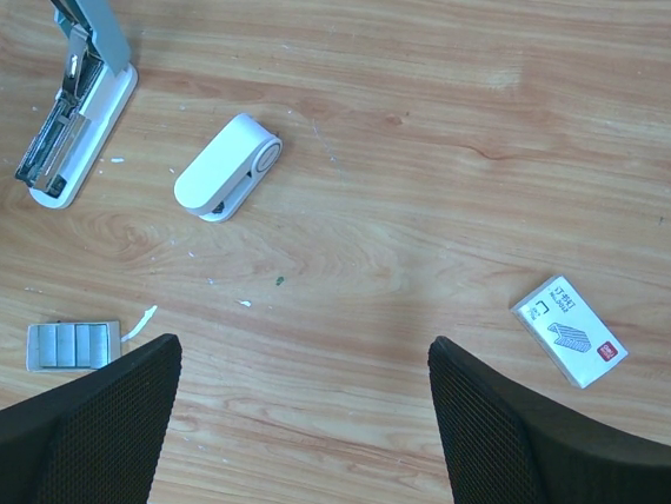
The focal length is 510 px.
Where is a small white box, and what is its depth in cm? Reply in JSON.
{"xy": [585, 350], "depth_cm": 26.7}
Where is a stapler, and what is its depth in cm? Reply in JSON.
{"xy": [100, 73], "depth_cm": 29.5}
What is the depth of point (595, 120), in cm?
28.4
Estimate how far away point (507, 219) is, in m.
0.29
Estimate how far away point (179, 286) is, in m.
0.32
